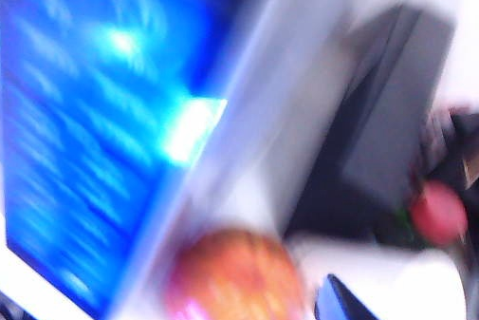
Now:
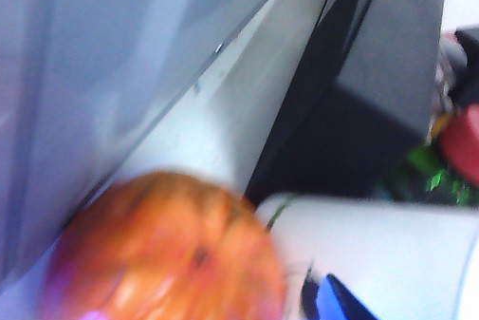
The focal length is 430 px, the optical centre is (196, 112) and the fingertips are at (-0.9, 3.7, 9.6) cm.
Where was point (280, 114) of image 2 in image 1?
[310, 179]
